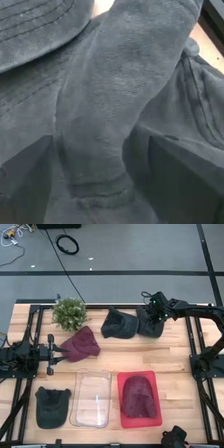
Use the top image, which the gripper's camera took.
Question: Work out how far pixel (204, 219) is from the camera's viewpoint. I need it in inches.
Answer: approx. 2.9 inches

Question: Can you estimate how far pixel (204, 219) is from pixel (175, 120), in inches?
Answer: approx. 2.7 inches

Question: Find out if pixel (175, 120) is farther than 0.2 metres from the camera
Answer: no

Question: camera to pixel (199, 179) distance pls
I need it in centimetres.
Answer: approx. 7.3 centimetres

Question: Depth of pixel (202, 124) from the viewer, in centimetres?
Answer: approx. 13.7 centimetres

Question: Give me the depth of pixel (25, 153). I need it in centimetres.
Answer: approx. 8.0 centimetres

